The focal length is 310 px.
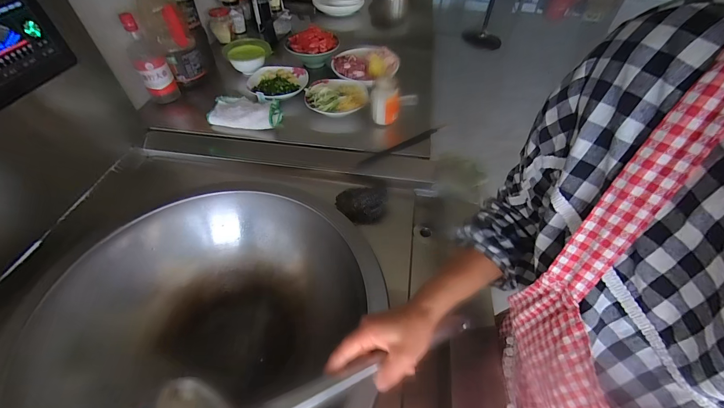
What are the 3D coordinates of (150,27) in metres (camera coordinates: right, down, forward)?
(-0.531, -0.441, 0.782)

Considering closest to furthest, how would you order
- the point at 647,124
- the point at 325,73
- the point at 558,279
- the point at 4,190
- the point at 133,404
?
the point at 647,124
the point at 558,279
the point at 133,404
the point at 4,190
the point at 325,73

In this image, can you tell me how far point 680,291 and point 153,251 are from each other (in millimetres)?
747

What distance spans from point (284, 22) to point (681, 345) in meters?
1.45

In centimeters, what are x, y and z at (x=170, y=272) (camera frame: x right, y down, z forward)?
(-39.1, 13.9, 63.7)

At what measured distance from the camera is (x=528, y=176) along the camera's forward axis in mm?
300

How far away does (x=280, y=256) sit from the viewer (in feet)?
2.33

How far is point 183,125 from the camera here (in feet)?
2.96

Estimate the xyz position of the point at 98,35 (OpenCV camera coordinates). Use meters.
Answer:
(-0.576, -0.368, 0.682)

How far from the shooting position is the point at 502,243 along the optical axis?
1.196 feet

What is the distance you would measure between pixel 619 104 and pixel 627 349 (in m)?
0.17

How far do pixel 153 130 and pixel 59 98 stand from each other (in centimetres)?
25.3

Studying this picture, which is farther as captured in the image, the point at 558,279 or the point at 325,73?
the point at 325,73

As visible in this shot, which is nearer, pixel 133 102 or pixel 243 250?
pixel 243 250

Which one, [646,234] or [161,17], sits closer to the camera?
[646,234]

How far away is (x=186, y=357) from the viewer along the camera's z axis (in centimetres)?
56.4

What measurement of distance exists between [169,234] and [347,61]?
2.242 feet

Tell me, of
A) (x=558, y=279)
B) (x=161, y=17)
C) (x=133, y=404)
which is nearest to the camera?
(x=558, y=279)

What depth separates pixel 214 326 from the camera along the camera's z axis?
24.51 inches

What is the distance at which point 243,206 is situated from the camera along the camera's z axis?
685 millimetres

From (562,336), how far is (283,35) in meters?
1.30

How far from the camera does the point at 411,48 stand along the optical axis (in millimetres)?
1557

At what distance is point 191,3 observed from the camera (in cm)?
85.9
